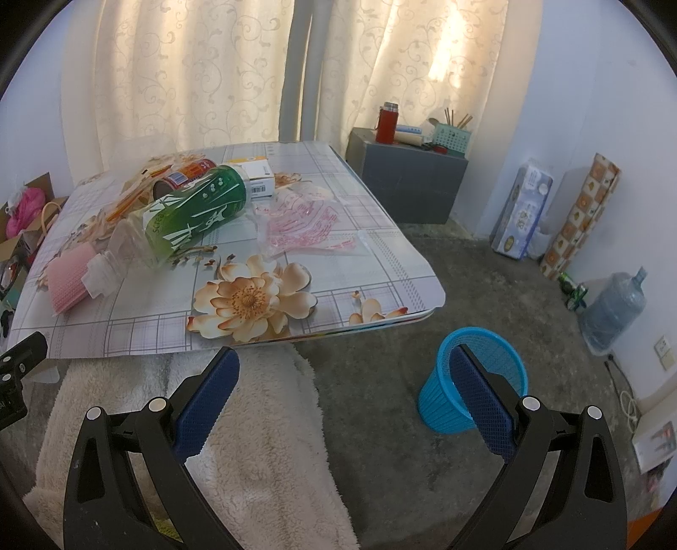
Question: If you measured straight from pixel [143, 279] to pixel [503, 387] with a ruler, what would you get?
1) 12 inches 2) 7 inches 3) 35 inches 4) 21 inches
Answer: 1

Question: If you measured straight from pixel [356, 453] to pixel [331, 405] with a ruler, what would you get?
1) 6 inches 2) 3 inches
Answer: 1

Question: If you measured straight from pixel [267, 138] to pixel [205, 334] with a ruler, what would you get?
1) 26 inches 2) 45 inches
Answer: 2

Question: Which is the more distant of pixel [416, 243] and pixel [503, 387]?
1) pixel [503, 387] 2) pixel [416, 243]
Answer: 2

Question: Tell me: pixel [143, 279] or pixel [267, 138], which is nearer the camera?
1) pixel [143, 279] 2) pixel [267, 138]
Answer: 1

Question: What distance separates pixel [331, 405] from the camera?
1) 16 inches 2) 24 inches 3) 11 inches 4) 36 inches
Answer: 2

